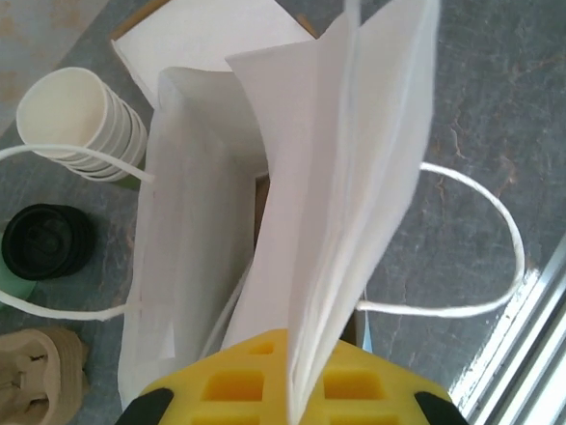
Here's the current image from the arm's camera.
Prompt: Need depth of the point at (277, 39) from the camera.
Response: The distance between the lens and the point at (277, 39) is 0.468 metres.

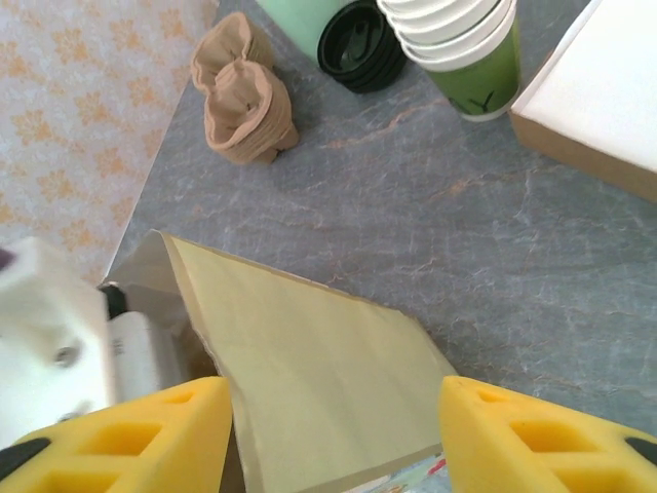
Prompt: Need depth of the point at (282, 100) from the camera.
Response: The distance between the lens and the point at (282, 100) is 0.459 metres.

